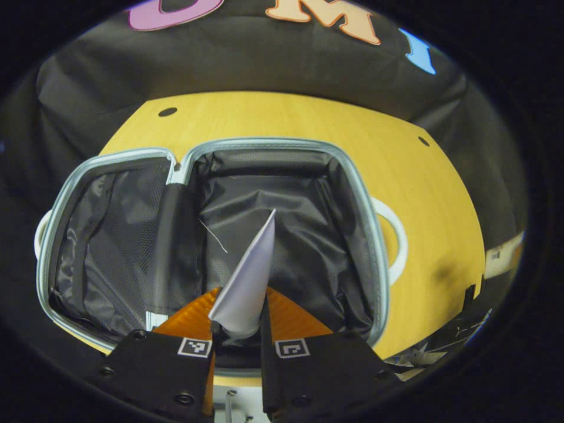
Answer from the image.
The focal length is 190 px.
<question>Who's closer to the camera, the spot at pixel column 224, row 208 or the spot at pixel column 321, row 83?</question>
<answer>Measured from the camera, the closer of the spot at pixel column 224, row 208 and the spot at pixel column 321, row 83 is the spot at pixel column 224, row 208.</answer>
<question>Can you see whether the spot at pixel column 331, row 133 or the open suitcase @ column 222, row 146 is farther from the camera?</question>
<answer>Looking at the spot at pixel column 331, row 133 and the open suitcase @ column 222, row 146, the one further back is the spot at pixel column 331, row 133.</answer>
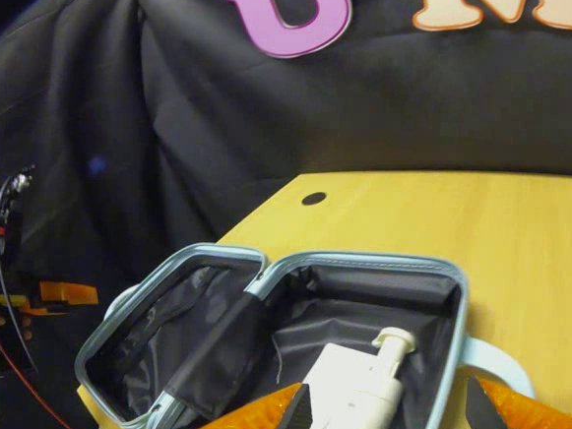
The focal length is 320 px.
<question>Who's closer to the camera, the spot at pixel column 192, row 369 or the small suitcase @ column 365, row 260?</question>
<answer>Measured from the camera, the closer of the spot at pixel column 192, row 369 and the small suitcase @ column 365, row 260 is the spot at pixel column 192, row 369.</answer>
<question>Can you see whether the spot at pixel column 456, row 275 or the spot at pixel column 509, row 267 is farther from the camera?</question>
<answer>Looking at the spot at pixel column 456, row 275 and the spot at pixel column 509, row 267, the one further back is the spot at pixel column 509, row 267.</answer>
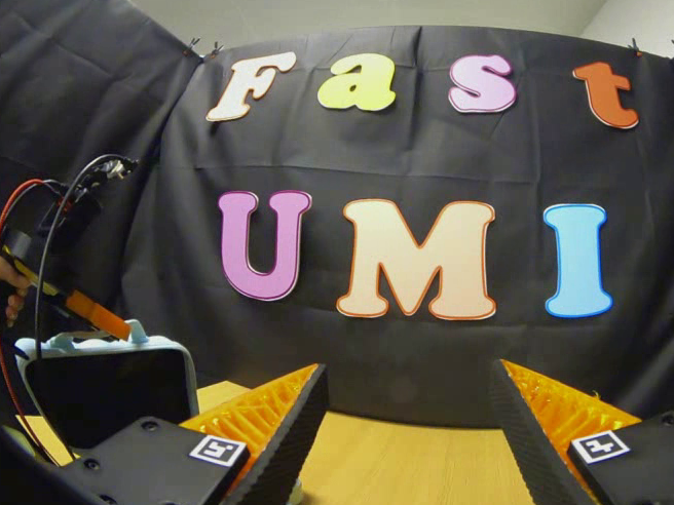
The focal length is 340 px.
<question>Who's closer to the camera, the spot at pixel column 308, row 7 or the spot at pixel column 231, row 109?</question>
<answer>Measured from the camera, the closer of the spot at pixel column 308, row 7 and the spot at pixel column 231, row 109 is the spot at pixel column 231, row 109.</answer>
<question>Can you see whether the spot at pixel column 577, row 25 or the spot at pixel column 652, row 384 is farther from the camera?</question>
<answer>Looking at the spot at pixel column 577, row 25 and the spot at pixel column 652, row 384, the one further back is the spot at pixel column 577, row 25.</answer>
